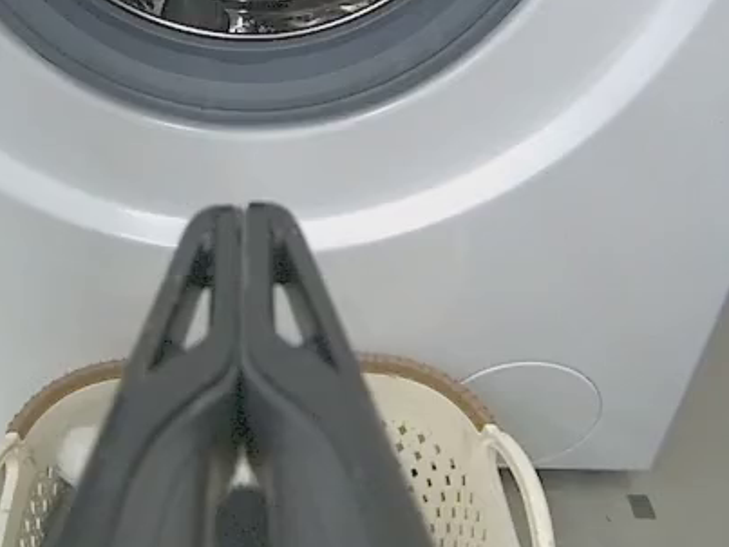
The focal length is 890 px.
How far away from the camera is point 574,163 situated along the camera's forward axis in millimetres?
504

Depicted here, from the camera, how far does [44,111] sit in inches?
18.92

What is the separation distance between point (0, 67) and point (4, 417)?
275 mm

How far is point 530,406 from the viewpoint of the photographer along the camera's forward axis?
0.64 meters

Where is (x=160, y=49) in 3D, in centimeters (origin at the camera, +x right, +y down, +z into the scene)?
(-11.6, -12.5, 48.0)

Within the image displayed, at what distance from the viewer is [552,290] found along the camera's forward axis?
568mm

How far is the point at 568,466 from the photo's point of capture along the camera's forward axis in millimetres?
690

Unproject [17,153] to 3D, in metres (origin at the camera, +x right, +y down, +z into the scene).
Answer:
(-0.204, -0.069, 0.495)

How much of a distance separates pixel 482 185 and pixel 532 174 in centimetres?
3.0

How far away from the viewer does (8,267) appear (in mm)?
530

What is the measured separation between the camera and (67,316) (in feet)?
1.83

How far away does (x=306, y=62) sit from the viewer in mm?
487

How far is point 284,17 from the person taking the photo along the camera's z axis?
48.5cm

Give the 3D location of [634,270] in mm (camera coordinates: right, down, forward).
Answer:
(162, -2, 562)
